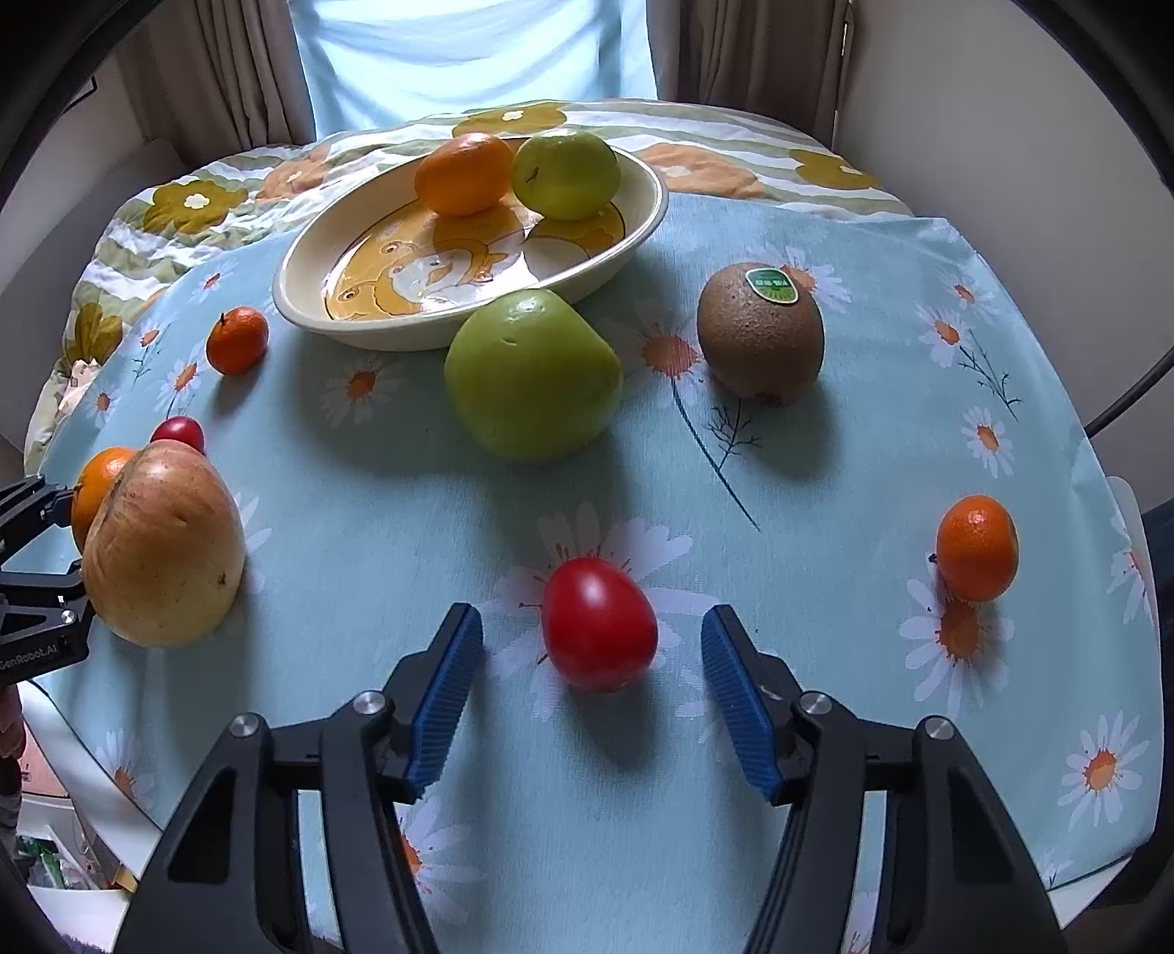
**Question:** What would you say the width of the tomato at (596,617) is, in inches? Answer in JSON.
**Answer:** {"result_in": 1.1}

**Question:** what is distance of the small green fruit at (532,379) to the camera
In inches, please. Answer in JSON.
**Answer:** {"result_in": 4.4}

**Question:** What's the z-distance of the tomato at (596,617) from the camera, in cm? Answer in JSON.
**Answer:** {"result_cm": 10.0}

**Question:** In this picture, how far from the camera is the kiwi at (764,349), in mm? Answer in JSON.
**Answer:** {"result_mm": 135}

